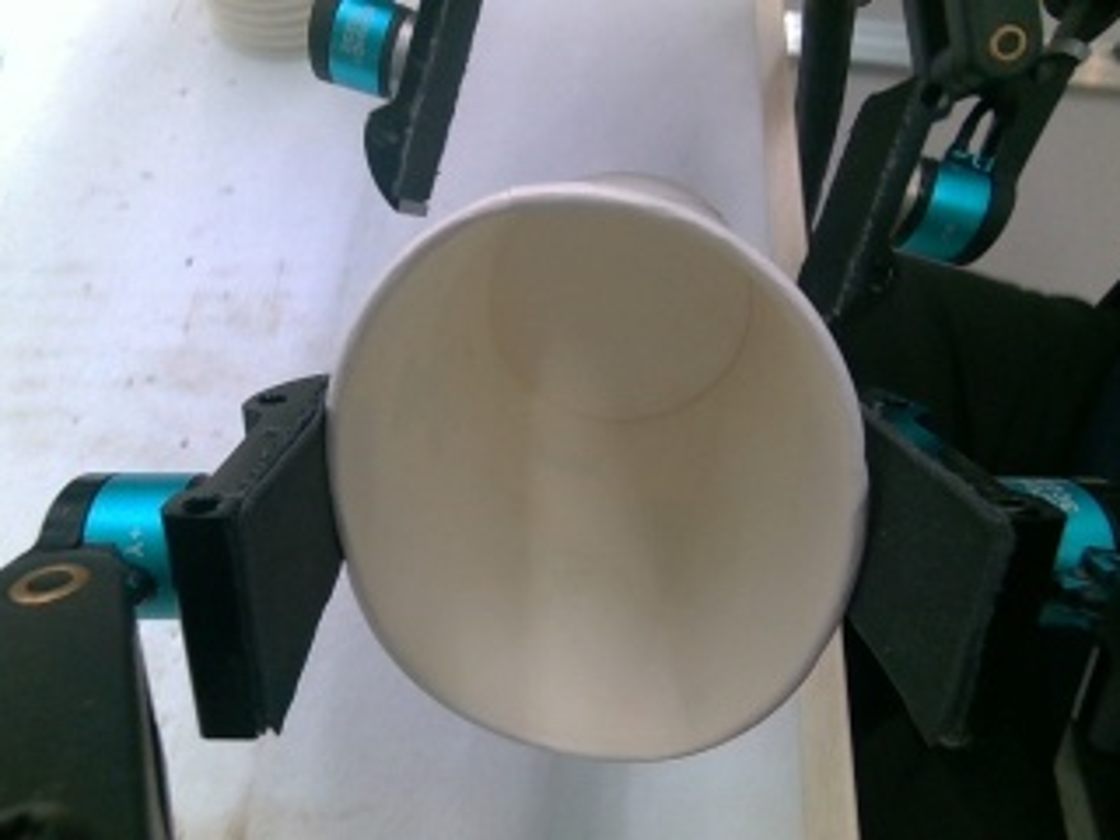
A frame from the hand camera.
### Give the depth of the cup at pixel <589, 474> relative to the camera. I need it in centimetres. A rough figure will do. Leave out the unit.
15

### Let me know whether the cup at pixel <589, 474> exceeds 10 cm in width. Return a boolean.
false

